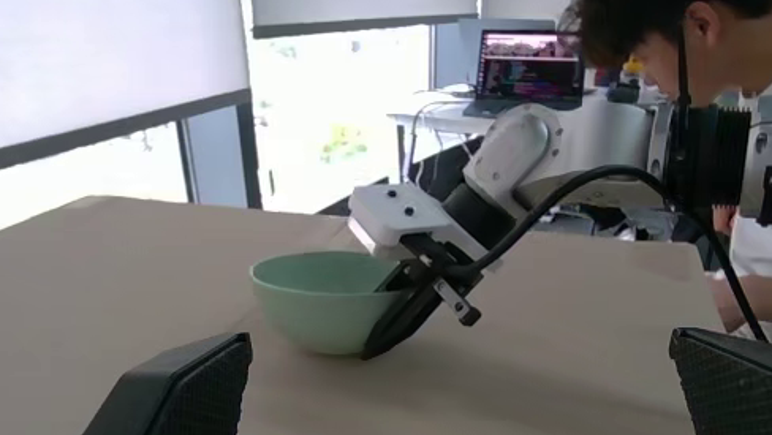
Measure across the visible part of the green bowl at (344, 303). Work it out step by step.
Physical size ≈ 9.4 cm
Opposite edges: (260, 303), (391, 303)
Size in pixels = 391 − 260 = 131 px
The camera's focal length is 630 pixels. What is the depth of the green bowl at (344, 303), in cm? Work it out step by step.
Depth = focal length × physical size ÷ size in pixels = 630 × 9.4 ÷ 131 = 45.2 cm
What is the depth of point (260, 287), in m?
0.441
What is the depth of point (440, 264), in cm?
37.9
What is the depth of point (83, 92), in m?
1.055
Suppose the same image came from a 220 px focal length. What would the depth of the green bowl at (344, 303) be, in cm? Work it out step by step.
Depth = focal length × physical size ÷ size in pixels = 220 × 9.4 ÷ 131 = 15.8 cm
